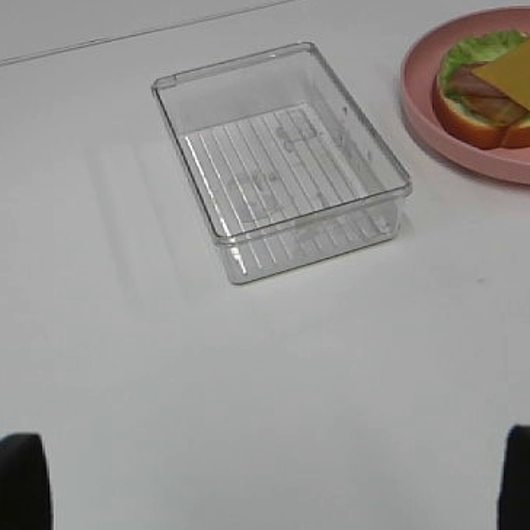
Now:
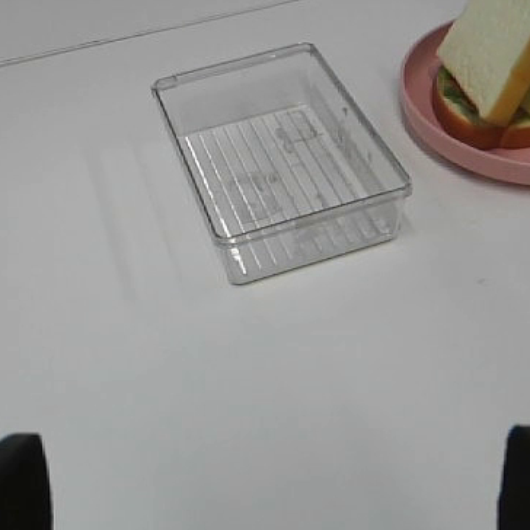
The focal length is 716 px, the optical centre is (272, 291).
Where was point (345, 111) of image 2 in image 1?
[345, 110]
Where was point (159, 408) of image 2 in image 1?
[159, 408]
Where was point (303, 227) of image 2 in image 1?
[303, 227]
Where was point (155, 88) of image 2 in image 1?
[154, 87]
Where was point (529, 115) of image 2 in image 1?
out of view
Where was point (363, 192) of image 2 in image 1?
[363, 192]
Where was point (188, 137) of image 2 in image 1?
[188, 137]
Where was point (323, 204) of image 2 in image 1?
[324, 203]
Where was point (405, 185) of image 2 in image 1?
[405, 184]
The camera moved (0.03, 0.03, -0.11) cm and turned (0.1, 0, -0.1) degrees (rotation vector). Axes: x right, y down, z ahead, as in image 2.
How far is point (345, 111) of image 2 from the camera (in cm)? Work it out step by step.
In image 1: (345, 110)
Lens distortion: small
Corrected for the turn = (345, 110) rotated by (-0.1, 0, 0.1) degrees = (345, 111)
Disparity in x = 345 - 345 = 0 px, too small to triangulate
Estimated depth: about 52.6 cm
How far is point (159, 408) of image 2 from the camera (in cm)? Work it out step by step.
In image 1: (159, 408)
Lens distortion: small
Corrected for the turn = (159, 408) rotated by (-0.1, 0, 0.1) degrees = (159, 409)
Disparity in y = 409 - 408 = 1 px, too small to triangulate
Estimated depth: about 41.7 cm
